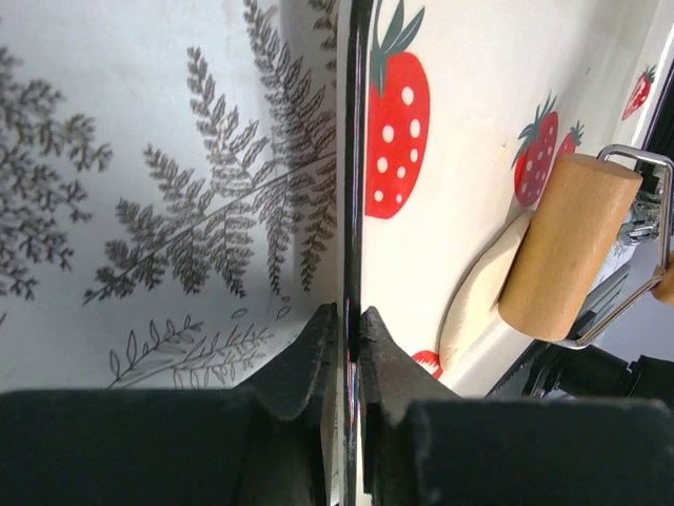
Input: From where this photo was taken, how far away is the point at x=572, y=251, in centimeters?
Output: 22.1cm
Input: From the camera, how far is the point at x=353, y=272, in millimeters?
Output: 136mm
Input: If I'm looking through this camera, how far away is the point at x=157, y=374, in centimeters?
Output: 11.3cm
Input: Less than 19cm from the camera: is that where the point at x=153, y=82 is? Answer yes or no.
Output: Yes
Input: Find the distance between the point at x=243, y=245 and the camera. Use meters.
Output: 0.117m
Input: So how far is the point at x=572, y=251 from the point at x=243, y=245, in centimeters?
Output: 17.5cm
